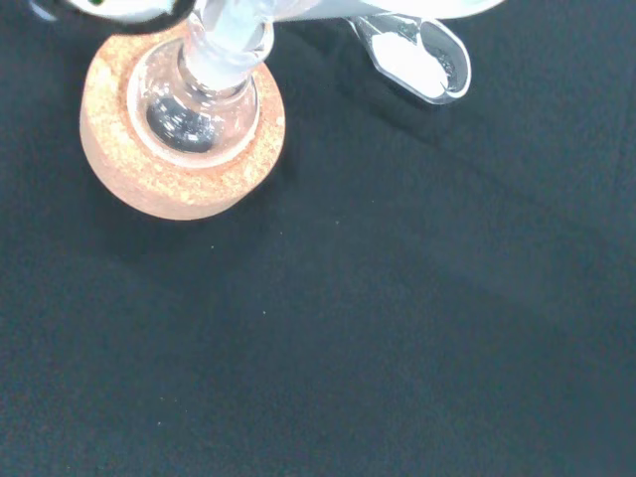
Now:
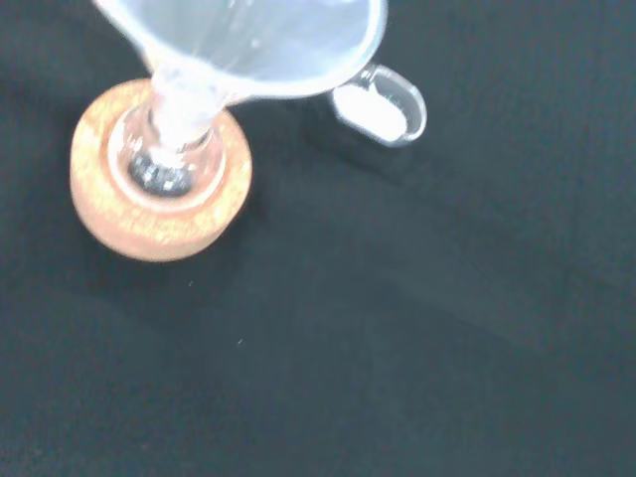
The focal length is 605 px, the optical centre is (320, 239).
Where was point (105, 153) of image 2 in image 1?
[124, 97]
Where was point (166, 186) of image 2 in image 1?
[192, 139]
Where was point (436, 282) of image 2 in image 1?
[471, 255]
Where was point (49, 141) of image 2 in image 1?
[57, 79]
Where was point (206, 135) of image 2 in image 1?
[244, 83]
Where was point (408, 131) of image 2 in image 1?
[452, 89]
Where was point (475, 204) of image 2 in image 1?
[515, 172]
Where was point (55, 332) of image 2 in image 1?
[63, 296]
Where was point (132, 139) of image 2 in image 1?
[155, 83]
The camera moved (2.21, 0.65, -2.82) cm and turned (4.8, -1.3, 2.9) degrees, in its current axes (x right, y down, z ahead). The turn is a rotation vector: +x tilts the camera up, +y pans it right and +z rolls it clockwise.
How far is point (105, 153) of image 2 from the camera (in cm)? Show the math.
Match in image 1: (124, 97)
Lens distortion: small
Without the rotation = (124, 97) rotated by (-4.8, 1.3, -2.9) degrees = (136, 160)
Shift in x = 136 - 105 = 31 px
Pixels from centre = 136 - 320 = -184 px
Depth = (focal length · move right - pixels from centre · move ahead) / shift = (605 · 2.21 - (-184) · (-2.82)) / 31 = (1337.05 - 518.88) / 31 = 818.17 / 31 = 26.4 cm
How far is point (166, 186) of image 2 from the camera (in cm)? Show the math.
Match in image 1: (192, 139)
Lens distortion: small
Without the rotation = (192, 139) rotated by (-4.8, 1.3, -2.9) degrees = (204, 197)
Shift in x = 204 - 166 = 38 px
Pixels from centre = 204 - 320 = -116 px
Depth = (focal length · move right - pixels from centre · move ahead) / shift = (605 · 2.21 - (-116) · (-2.82)) / 38 = (1337.05 - 327.12) / 38 = 1009.93 / 38 = 26.6 cm
